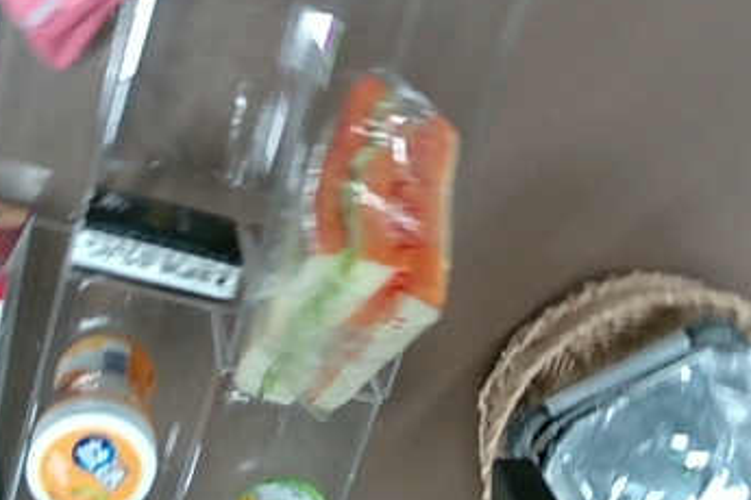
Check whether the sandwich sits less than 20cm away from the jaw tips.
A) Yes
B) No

A

